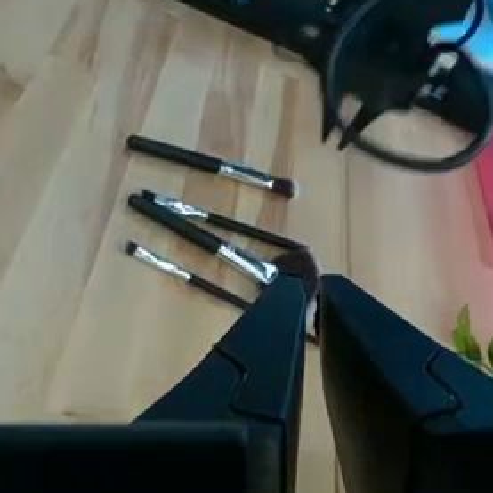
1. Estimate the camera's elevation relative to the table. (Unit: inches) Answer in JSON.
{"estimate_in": 12.7}
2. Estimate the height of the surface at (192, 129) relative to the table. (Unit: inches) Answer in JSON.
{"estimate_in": 0.0}
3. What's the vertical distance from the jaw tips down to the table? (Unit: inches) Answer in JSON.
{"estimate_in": 9.5}
